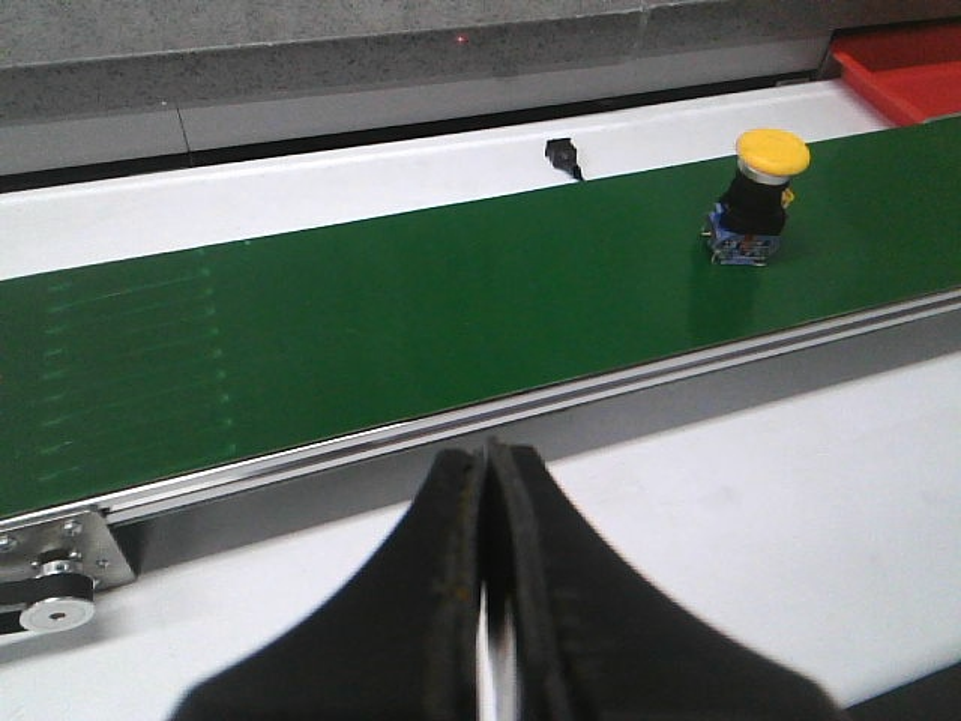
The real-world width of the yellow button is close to 4 cm.
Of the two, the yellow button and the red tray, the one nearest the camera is the yellow button.
